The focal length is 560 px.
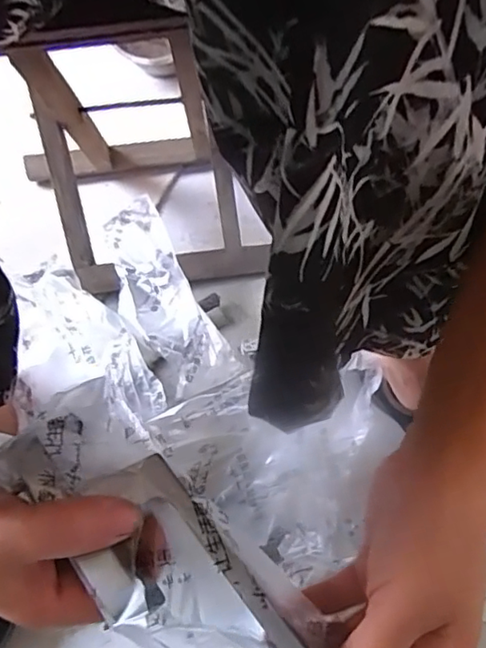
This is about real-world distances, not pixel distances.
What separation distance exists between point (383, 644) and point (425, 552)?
0.04 metres

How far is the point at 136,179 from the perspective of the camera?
809mm

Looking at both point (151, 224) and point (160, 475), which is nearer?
point (160, 475)

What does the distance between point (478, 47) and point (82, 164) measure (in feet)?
2.04

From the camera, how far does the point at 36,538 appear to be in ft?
0.73

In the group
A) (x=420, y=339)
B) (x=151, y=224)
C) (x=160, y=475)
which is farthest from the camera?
(x=151, y=224)

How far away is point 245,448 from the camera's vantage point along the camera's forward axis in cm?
50.4

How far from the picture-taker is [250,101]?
0.25 metres

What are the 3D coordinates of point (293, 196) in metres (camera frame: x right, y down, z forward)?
(0.018, -0.040, 0.206)

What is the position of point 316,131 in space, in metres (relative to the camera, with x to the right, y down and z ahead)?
(0.024, -0.056, 0.192)

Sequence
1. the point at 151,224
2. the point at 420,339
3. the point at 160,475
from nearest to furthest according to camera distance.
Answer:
the point at 160,475 < the point at 420,339 < the point at 151,224

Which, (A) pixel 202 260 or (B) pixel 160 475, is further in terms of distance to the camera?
(A) pixel 202 260

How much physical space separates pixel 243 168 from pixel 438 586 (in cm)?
20.6

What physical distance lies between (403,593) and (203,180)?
66.3 centimetres

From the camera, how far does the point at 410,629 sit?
0.630 ft

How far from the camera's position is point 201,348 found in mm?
553

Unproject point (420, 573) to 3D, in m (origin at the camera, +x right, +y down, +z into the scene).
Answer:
(0.069, 0.097, 0.198)

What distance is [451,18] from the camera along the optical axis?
19.8cm

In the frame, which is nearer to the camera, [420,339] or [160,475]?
[160,475]

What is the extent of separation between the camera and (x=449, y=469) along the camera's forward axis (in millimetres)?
209

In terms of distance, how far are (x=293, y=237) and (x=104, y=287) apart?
1.547 ft

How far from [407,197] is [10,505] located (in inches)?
8.38

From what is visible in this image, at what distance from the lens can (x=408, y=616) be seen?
0.633 feet
